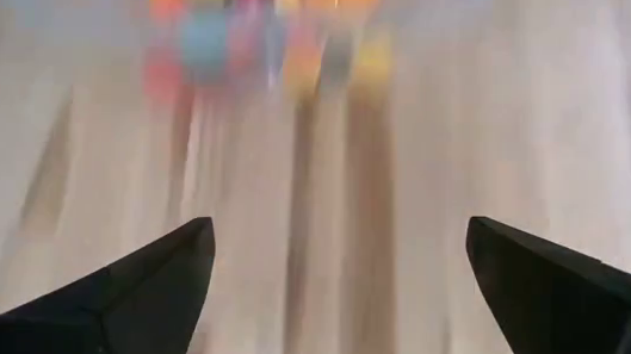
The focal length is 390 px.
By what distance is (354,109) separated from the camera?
349 mm

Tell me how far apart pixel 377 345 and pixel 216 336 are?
0.12 meters

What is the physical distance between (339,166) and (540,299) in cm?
25.9

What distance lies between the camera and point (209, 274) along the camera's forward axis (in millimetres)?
102

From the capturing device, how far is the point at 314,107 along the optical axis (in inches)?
13.62

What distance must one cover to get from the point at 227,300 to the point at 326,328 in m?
0.08

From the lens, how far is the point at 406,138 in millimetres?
345

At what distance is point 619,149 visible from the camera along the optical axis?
358 millimetres

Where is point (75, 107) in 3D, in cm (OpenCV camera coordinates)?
(-20.9, -6.0, 33.0)

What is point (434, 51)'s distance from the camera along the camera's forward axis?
369 mm

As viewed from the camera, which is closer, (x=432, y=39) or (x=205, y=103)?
(x=205, y=103)

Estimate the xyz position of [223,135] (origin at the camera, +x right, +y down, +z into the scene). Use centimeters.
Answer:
(-8.0, -3.6, 33.4)

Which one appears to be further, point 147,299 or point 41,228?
point 41,228

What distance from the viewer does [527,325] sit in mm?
84

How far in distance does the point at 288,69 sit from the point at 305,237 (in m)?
0.15

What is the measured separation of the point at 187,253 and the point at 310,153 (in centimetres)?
25.3

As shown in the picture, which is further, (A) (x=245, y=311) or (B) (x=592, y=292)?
(A) (x=245, y=311)

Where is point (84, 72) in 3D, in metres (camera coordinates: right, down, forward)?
(-0.207, -0.094, 0.338)

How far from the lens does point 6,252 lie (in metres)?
0.30

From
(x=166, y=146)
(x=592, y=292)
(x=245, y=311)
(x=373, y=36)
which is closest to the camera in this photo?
(x=592, y=292)

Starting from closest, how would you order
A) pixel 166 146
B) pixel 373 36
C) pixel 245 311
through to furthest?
pixel 245 311 < pixel 166 146 < pixel 373 36

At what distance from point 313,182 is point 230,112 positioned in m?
0.10

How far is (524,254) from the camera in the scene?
0.08m
